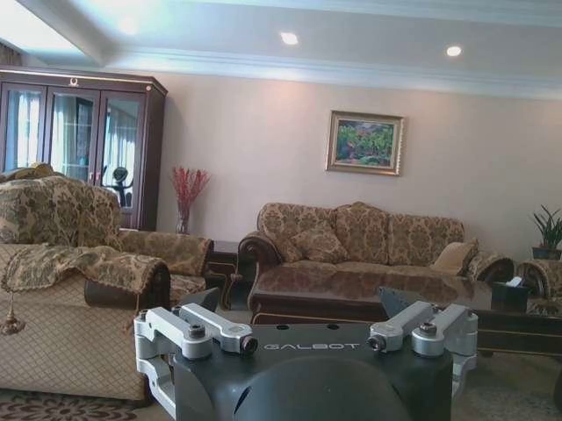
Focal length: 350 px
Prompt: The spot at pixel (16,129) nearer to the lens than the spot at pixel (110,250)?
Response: nope

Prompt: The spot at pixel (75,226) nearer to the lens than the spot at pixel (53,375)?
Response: nope

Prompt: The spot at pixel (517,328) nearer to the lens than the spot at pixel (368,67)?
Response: yep

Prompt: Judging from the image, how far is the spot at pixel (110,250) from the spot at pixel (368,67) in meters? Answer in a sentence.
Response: A string stretched from the spot at pixel (110,250) to the spot at pixel (368,67) would measure 3.26 metres.

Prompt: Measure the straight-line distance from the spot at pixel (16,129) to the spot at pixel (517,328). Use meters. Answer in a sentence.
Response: The spot at pixel (16,129) and the spot at pixel (517,328) sit about 4.36 metres from each other.

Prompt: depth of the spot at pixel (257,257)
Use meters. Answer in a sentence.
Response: The camera is separated from the spot at pixel (257,257) by 2.82 metres.

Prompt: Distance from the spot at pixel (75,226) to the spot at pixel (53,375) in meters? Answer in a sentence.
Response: The estimated distance from the spot at pixel (75,226) to the spot at pixel (53,375) is 0.73 metres.

